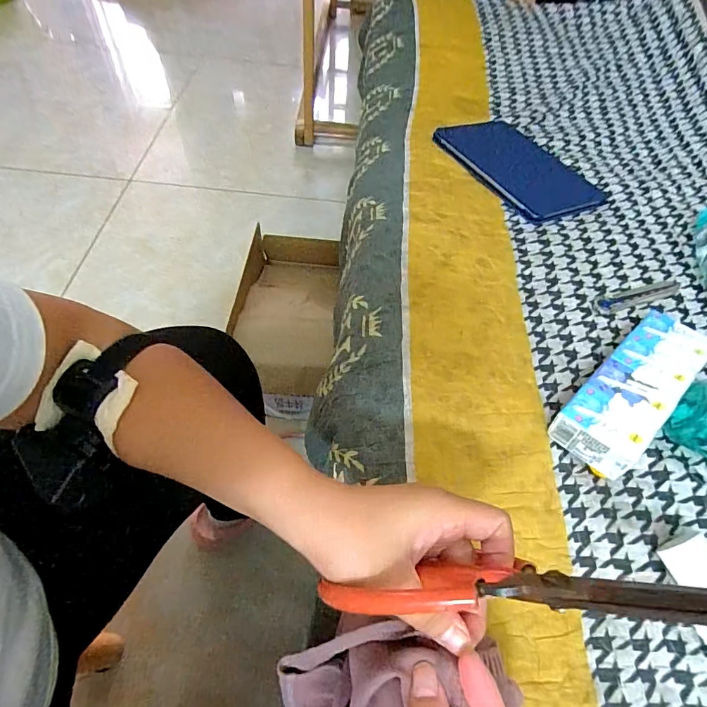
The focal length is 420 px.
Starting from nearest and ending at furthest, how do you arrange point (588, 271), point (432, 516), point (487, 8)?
1. point (432, 516)
2. point (588, 271)
3. point (487, 8)

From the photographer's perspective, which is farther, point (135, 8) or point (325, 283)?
point (135, 8)

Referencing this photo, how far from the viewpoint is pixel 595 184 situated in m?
0.695

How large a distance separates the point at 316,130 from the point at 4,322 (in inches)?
53.74

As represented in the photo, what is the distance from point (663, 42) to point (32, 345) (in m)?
1.293

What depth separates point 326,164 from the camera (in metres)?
1.332

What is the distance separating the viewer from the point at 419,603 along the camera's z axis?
0.564ft

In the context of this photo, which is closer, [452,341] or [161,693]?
[452,341]

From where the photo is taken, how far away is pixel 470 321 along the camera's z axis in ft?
1.588

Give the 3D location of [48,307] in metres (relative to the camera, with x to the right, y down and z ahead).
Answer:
(-0.202, -0.030, 0.286)

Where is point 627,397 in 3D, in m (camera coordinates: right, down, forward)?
(0.264, 0.044, 0.401)

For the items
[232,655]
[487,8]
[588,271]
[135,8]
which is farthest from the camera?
[135,8]

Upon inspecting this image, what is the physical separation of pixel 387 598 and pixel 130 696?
64.9 centimetres

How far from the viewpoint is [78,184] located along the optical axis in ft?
4.142

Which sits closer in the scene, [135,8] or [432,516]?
[432,516]

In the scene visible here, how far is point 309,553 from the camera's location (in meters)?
0.210

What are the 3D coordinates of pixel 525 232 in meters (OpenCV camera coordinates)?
(0.235, -0.162, 0.582)

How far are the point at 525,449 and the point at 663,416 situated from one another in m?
0.128

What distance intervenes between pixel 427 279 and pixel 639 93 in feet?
2.591

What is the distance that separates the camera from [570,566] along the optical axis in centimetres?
35.3

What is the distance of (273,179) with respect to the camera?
1.304 meters

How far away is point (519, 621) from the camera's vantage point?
32.7cm

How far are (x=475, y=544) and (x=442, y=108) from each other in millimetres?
797
